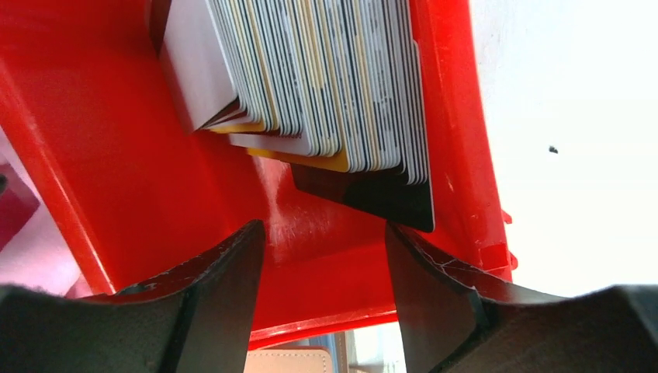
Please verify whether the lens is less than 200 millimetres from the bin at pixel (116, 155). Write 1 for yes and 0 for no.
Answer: 1
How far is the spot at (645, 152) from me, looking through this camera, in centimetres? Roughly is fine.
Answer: 15 centimetres
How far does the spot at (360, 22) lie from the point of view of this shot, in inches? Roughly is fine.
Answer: 3 inches
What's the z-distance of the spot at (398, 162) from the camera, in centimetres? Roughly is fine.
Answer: 9 centimetres
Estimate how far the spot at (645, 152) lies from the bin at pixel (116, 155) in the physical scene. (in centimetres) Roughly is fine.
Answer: 22 centimetres
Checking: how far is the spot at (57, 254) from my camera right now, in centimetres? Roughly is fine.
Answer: 13 centimetres
